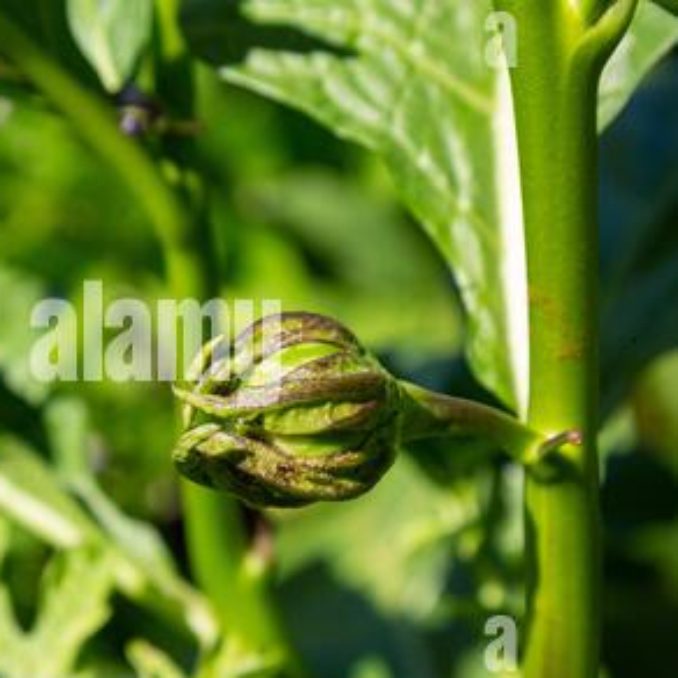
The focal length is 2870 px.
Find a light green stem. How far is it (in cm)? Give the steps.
Pixel: (470, 423)
Endpoints: (407, 407), (563, 442)
Size in the image = sqrt((563 - 407)^2 + (442 - 407)^2) = 160 px
Actual size ≈ 1.8 cm
Distance from the camera = focal length * actual size / size in the image = 2870 * 1.8 / 160 = 32.3 cm
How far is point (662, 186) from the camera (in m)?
0.44
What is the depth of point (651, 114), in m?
0.46
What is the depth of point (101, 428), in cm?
54.1
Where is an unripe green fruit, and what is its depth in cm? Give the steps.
Pixel: (291, 414)
Endpoints: (186, 426), (400, 402)
Size in the image = sqrt((400 - 186)^2 + (426 - 402)^2) = 215 px
Actual size ≈ 2.4 cm
Distance from the camera = focal length * actual size / size in the image = 2870 * 2.4 / 215 = 32.0 cm
